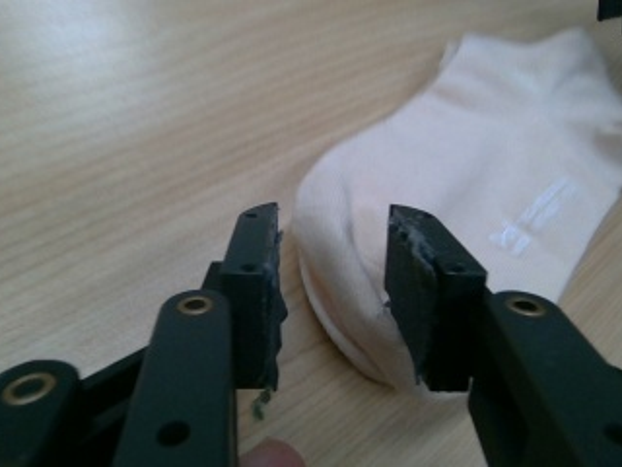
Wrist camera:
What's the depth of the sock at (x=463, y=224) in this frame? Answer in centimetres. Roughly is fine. 14 cm
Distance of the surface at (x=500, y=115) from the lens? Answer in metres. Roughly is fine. 0.18 m
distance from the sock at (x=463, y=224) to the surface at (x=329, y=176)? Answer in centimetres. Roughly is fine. 5 cm
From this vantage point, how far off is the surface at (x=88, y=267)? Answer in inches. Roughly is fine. 4 in
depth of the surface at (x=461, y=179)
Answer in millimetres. 156 mm
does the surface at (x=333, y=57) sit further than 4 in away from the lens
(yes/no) yes
